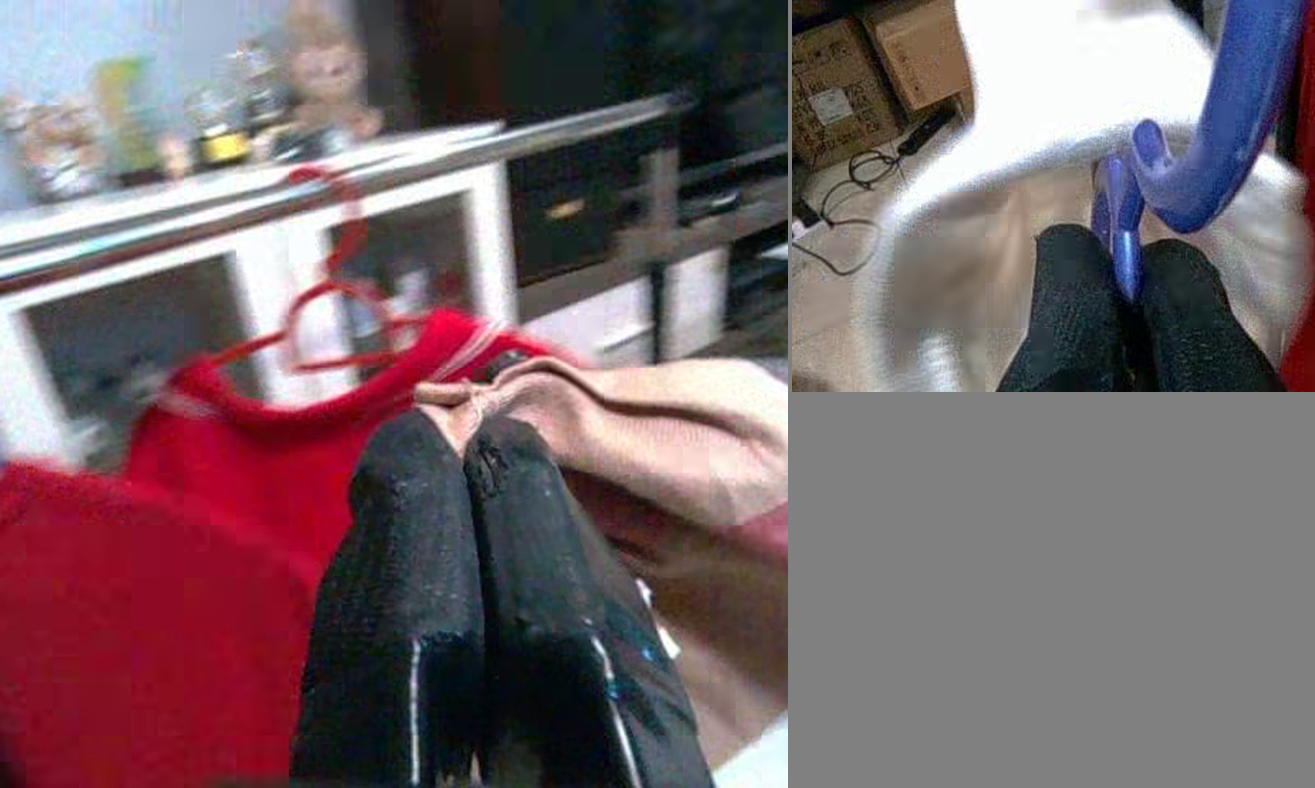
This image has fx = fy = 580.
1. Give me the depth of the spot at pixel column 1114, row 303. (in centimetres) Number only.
7.4
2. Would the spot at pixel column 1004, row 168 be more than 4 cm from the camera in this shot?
Yes
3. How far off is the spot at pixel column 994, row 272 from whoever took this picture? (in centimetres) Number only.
12.2
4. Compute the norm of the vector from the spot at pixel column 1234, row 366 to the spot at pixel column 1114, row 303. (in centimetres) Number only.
1.7
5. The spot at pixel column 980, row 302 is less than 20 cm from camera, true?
Yes
